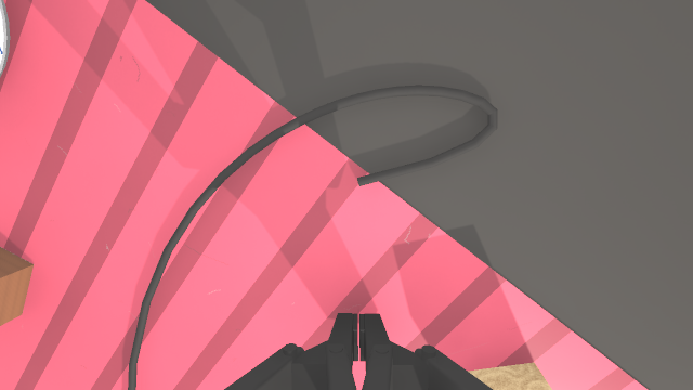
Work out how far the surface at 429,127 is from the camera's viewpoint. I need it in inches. Approximately 4.2 inches.
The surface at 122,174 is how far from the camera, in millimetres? Approximately 123 millimetres.
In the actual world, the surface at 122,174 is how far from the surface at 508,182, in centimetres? Approximately 15.7 centimetres.
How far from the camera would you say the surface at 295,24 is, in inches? Approximately 4.1 inches.
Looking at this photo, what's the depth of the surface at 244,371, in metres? Approximately 0.141 metres.
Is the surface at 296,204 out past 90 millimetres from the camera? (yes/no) Yes.
